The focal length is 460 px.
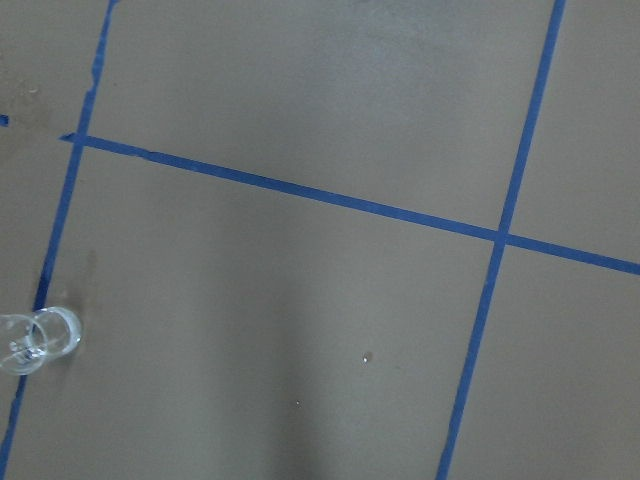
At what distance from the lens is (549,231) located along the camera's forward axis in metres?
0.420

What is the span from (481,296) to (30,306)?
41.8cm

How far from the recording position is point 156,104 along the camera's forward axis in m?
0.427

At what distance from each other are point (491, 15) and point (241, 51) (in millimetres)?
230

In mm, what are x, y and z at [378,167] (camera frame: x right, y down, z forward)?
(52, -65, 423)

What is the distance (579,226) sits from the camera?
0.420 m

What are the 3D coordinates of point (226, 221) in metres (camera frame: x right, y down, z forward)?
(-0.087, -0.016, 0.426)

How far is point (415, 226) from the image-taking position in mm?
423

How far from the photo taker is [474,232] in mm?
422

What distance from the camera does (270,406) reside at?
427 mm

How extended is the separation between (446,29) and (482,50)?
0.124ft

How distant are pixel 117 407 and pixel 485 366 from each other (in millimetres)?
342

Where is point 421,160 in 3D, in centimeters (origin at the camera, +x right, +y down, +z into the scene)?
(9.2, -7.1, 42.2)

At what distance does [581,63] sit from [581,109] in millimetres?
42

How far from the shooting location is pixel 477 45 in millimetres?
420

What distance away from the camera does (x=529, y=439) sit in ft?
1.386

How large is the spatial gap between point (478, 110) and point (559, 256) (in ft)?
0.499

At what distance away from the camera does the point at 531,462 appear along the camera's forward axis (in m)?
0.423
